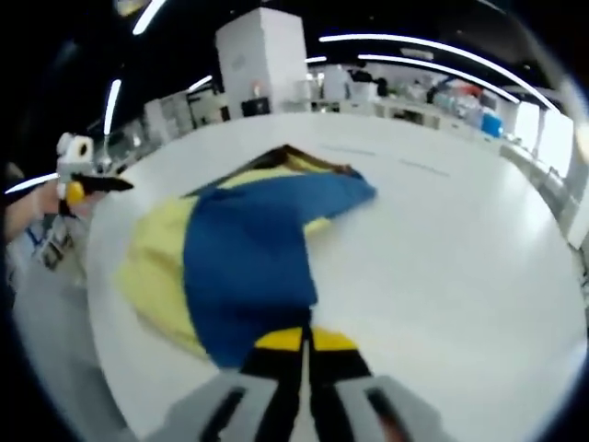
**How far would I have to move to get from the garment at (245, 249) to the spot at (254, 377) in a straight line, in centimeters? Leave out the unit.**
10.2

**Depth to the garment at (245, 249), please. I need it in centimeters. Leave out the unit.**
14.8

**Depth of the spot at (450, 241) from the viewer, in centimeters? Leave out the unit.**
17.9

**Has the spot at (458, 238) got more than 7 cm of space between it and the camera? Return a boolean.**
True

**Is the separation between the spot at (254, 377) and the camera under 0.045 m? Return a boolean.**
False

